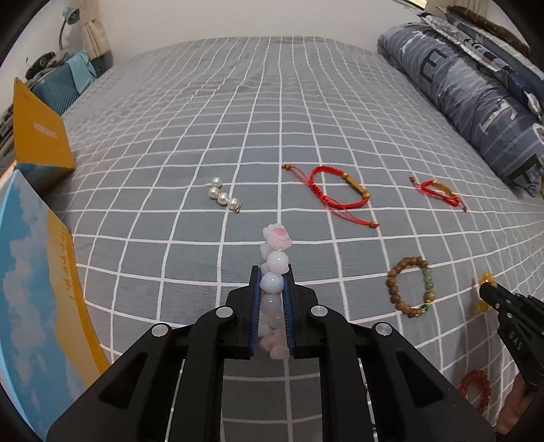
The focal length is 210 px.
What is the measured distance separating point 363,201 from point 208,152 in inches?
7.79

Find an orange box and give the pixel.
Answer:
[37, 136]

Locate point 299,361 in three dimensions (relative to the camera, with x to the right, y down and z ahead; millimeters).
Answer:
(21, 98, 124)

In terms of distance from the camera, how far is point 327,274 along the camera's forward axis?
162mm

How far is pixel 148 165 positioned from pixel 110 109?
1.351ft

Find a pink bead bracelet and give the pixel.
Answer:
(276, 258)

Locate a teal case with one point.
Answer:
[65,92]

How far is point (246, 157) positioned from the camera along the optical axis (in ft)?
0.811

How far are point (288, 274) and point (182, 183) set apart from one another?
0.170 metres

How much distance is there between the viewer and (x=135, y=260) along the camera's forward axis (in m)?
0.161

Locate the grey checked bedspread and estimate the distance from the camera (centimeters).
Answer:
[272,112], 32.7 centimeters

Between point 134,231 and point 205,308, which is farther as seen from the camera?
point 134,231

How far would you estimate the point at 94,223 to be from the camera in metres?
0.180

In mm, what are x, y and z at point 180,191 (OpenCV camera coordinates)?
(-98, -35, 211)

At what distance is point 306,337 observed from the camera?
0.065 m

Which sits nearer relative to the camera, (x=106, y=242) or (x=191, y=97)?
(x=106, y=242)

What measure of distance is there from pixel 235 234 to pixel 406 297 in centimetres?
16.4

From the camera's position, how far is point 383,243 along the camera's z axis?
0.586 feet

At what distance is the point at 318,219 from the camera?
0.194 metres

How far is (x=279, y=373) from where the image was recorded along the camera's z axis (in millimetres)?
120
